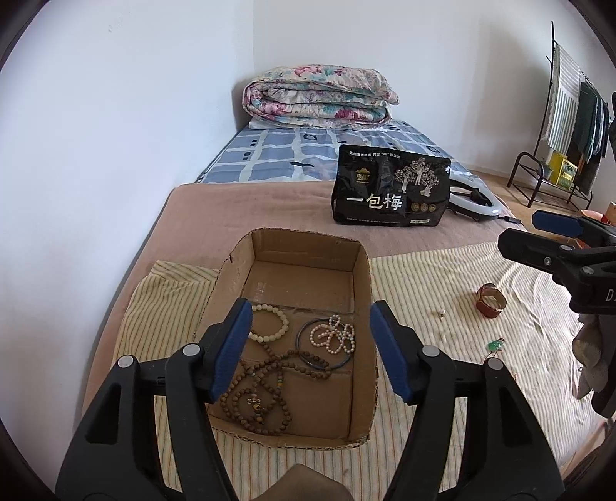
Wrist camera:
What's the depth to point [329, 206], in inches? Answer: Its depth is about 19.6 in.
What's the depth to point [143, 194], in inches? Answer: Its depth is about 15.4 in.
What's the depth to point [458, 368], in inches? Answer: Its depth is about 2.6 in.
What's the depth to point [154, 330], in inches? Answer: Its depth is about 10.1 in.
